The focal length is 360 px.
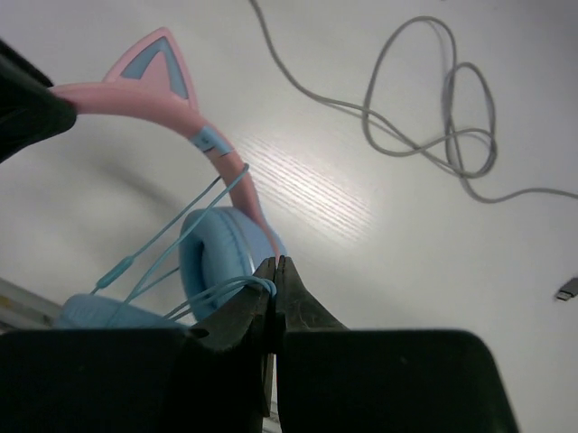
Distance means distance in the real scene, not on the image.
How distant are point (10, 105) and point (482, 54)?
0.499m

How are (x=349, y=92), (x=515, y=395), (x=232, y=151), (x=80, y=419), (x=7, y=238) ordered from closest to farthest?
(x=80, y=419) < (x=232, y=151) < (x=7, y=238) < (x=349, y=92) < (x=515, y=395)

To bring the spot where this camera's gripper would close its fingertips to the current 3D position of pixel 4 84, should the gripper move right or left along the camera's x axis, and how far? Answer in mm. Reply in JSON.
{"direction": "left", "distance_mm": 102}

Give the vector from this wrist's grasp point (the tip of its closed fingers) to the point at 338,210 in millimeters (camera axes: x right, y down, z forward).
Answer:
(55, -28, 226)

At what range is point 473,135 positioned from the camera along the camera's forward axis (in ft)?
1.430

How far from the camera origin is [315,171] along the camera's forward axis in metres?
0.370

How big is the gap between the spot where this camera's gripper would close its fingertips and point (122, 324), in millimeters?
87

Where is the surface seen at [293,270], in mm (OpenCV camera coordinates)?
(1, 18, 125)

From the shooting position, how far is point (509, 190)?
448 millimetres

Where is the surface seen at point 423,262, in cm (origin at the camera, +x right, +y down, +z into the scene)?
(15.0, 4.9, 40.2)

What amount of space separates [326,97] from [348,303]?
0.711 ft

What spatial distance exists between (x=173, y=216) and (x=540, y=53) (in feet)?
1.715

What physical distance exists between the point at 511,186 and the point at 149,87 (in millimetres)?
440

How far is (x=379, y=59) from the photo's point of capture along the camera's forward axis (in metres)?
0.400

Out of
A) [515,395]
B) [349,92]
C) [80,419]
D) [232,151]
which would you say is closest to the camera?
[80,419]

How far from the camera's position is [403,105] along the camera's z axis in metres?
0.408

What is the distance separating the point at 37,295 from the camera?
289 mm

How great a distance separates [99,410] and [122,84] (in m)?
0.197

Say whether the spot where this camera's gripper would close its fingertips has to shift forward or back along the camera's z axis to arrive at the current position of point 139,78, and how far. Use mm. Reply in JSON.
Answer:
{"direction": "forward", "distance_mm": 47}

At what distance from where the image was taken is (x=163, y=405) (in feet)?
0.098

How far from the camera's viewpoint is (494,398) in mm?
30

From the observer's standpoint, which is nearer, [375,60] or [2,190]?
[2,190]

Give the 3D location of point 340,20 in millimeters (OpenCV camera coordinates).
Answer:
(55, -219, 390)

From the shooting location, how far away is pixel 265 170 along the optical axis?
0.354m

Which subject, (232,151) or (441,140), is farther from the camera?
(441,140)

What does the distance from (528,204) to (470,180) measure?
0.099m

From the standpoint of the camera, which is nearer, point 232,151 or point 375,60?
point 232,151
